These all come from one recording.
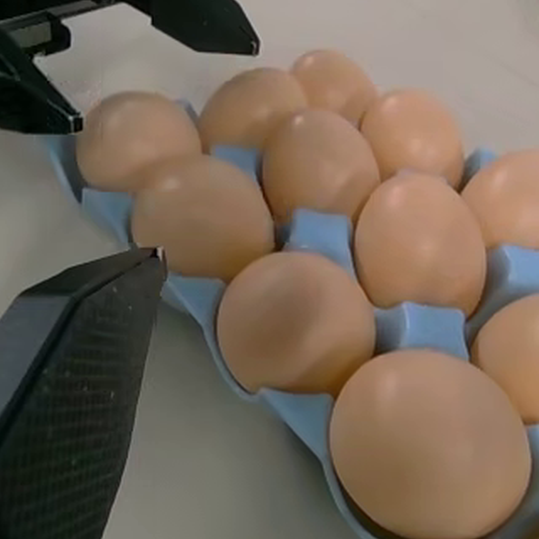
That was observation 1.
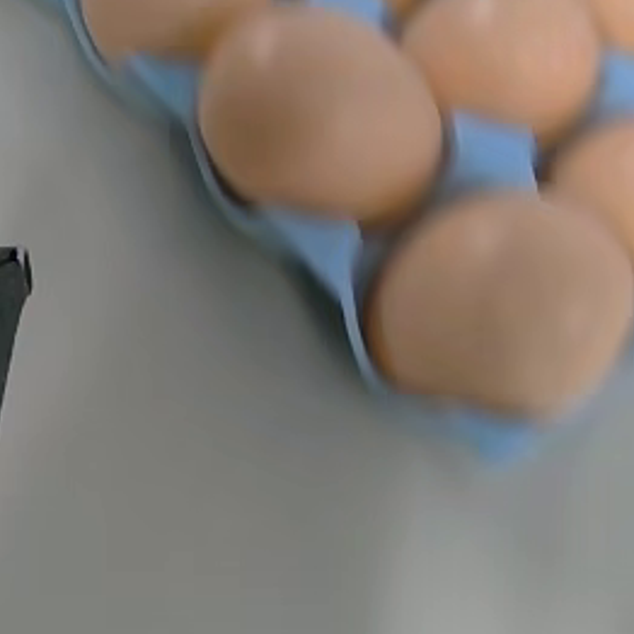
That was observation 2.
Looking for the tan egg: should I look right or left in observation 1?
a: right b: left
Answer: a
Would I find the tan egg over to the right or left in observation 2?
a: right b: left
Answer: a
